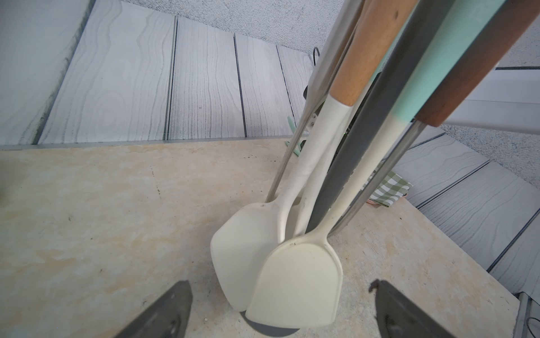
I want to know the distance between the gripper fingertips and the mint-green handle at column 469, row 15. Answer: 13.7 centimetres away.
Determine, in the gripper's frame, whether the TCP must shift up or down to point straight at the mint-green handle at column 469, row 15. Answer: You'd move up.
